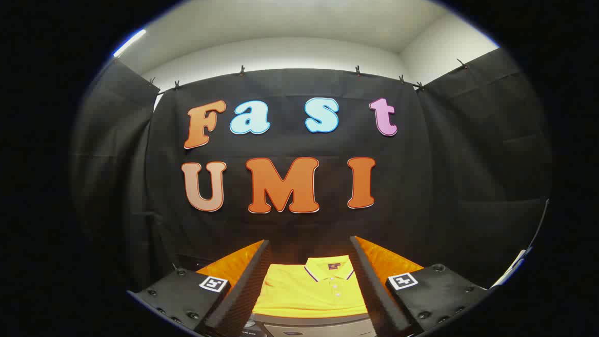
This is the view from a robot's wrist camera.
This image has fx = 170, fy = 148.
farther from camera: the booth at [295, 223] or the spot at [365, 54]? the spot at [365, 54]
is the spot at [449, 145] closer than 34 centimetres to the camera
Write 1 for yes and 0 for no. 0
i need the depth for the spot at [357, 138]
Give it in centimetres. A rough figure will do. about 89 centimetres
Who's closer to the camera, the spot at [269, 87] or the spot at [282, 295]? the spot at [282, 295]
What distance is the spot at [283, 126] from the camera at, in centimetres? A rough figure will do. about 88 centimetres
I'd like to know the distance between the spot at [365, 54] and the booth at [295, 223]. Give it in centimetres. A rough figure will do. about 168 centimetres
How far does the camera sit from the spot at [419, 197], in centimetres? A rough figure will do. about 87 centimetres
